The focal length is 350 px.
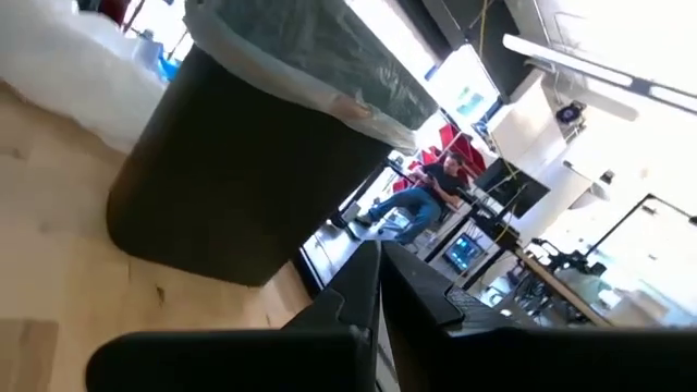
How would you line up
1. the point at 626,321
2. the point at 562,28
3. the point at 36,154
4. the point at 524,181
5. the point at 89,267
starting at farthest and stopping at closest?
the point at 562,28, the point at 524,181, the point at 626,321, the point at 36,154, the point at 89,267

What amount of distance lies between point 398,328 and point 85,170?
397 mm

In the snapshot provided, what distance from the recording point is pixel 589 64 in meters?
3.343

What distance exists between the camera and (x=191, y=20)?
0.862ft

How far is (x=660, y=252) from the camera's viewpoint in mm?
3146

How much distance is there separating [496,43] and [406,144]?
4.342 metres

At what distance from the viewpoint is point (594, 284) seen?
2499mm

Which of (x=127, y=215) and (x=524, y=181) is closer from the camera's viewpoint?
(x=127, y=215)

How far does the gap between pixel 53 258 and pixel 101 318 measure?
0.060 metres

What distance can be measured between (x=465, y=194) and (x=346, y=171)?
133.00 inches

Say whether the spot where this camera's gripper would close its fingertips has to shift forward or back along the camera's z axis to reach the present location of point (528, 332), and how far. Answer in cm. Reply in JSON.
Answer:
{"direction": "back", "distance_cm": 7.3}

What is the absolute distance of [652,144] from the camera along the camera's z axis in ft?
11.878

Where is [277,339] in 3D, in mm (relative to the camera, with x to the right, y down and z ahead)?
(-7, 14, 34)

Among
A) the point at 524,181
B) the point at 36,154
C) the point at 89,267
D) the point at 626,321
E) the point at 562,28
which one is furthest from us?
the point at 562,28

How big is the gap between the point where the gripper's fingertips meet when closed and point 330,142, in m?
0.218

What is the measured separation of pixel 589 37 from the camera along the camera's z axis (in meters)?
3.451

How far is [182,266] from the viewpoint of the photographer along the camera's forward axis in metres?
0.339

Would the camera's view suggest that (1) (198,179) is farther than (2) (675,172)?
No

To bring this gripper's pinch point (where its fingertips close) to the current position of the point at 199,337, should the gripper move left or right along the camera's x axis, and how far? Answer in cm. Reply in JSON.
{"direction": "left", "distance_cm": 2.5}

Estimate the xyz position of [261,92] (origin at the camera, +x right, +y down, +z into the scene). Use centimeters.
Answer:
(-6.6, -8.1, 27.3)

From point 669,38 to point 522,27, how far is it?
4.630 ft

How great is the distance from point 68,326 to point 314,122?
224 millimetres

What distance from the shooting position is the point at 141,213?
30.6 centimetres

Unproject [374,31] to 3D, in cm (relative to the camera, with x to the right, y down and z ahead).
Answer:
(2.0, -12.6, 26.7)

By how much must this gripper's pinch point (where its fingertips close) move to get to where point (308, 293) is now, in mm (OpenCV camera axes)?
(-62, 109, 358)

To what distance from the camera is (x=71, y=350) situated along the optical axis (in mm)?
218

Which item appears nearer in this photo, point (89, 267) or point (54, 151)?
point (89, 267)
